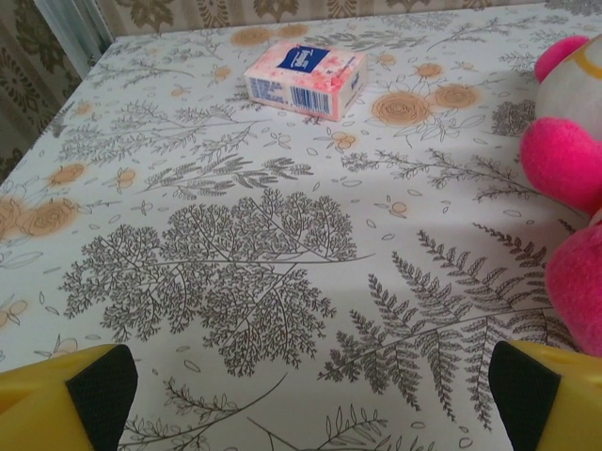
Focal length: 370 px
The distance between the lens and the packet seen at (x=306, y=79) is 0.24 m.
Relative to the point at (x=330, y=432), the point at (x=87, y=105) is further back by 0.16 m.
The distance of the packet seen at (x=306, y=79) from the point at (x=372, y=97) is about 0.05 m.
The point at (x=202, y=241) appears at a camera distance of 0.20 m.
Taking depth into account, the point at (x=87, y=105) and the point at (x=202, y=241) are 0.19 m apart.
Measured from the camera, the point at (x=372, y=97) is 0.27 m away.
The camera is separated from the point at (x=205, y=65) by 0.33 m.
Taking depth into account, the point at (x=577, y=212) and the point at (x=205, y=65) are 0.30 m apart.
